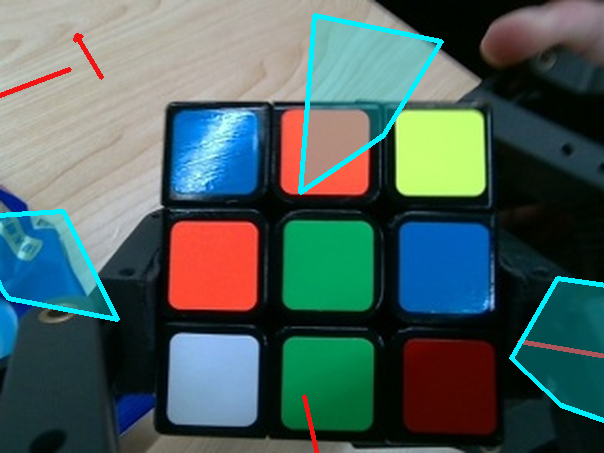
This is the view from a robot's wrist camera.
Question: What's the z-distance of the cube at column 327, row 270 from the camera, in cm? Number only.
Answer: 7.1

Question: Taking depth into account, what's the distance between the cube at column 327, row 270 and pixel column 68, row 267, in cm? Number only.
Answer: 12.0

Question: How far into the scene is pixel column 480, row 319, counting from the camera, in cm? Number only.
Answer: 6.9

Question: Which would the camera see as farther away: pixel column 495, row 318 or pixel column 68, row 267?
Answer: pixel column 68, row 267

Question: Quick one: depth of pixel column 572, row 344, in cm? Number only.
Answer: 6.6

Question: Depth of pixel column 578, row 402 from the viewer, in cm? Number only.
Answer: 6.4

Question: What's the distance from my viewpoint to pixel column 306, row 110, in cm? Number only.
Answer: 7.3

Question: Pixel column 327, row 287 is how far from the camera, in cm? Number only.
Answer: 7.1

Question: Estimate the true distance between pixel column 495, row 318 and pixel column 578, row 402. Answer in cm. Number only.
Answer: 1.6

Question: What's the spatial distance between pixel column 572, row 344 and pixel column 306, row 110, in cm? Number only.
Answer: 5.7

